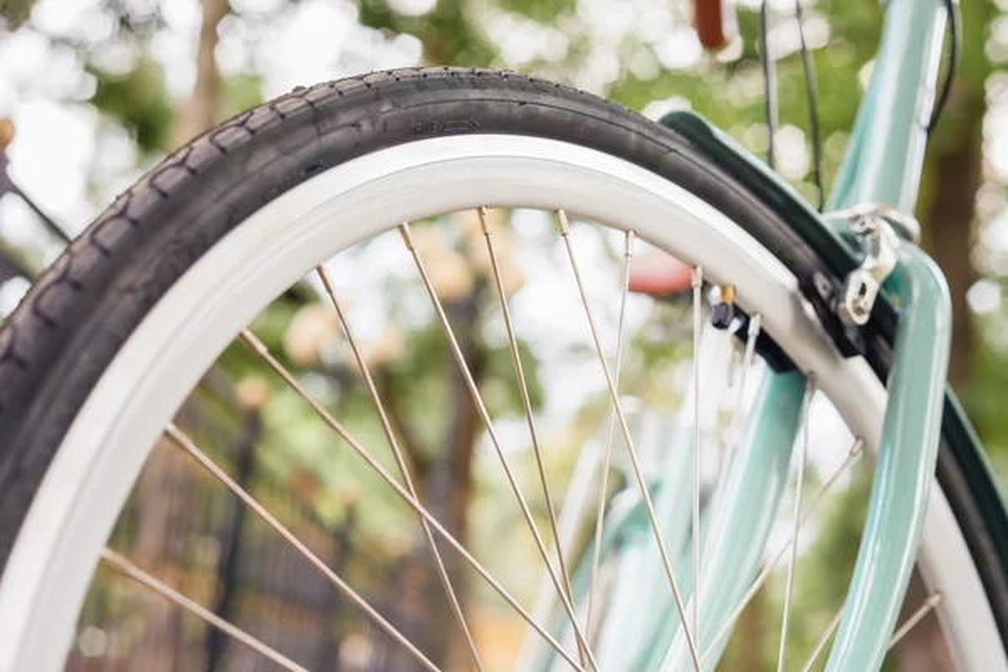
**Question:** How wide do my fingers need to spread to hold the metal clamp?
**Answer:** around 28 mm

